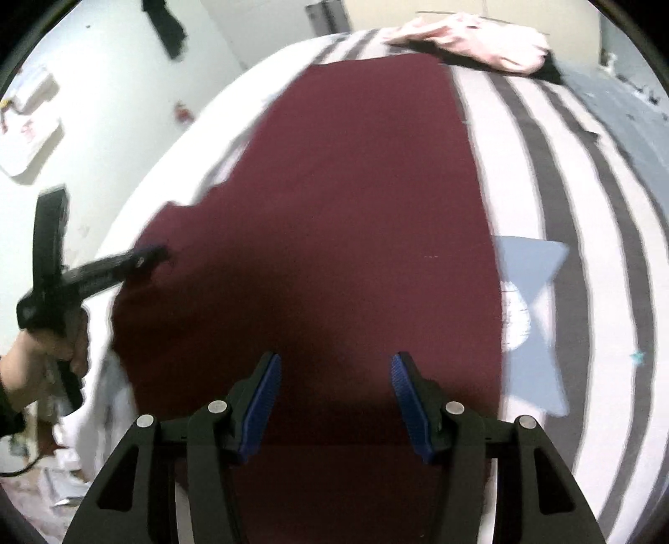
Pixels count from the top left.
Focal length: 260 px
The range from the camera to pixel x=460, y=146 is 19.6 centimetres.
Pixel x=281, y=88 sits 38.1 centimetres from the camera.
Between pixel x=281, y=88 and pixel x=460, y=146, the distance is 38.5 centimetres.
